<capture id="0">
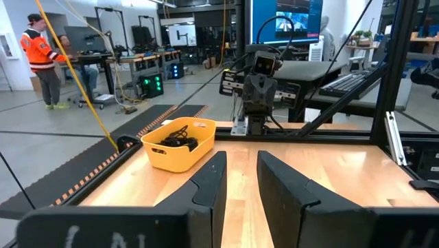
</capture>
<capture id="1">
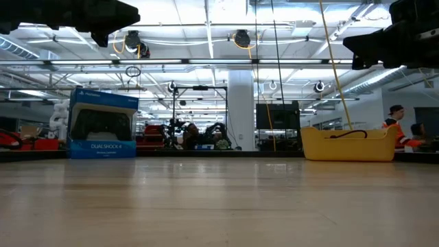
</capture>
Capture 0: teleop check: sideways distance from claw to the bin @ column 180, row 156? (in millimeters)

left 110 millimetres

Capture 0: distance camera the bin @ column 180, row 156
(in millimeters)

533 millimetres

